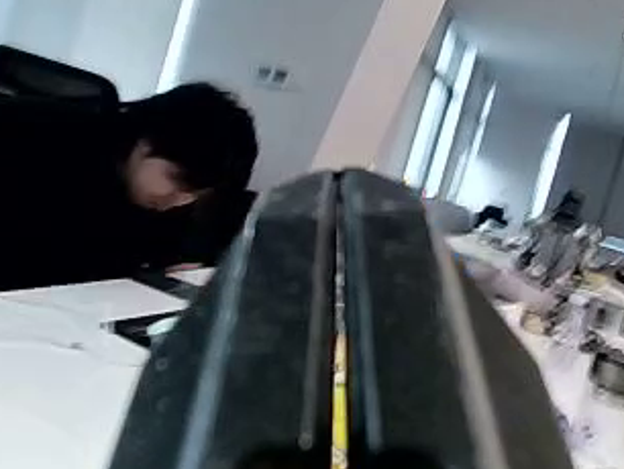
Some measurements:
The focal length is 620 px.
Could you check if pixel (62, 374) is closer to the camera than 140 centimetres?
yes
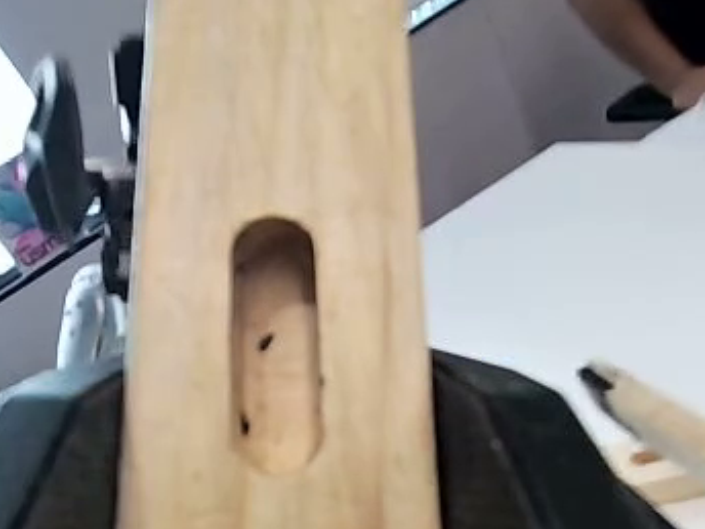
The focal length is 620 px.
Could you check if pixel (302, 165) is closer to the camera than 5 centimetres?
no
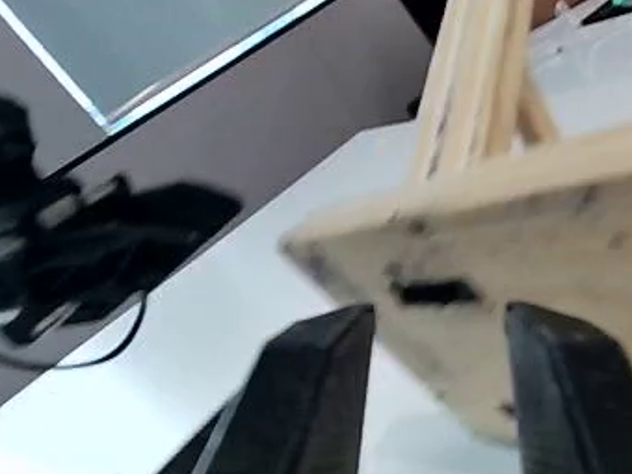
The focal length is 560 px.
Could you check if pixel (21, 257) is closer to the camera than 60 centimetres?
yes
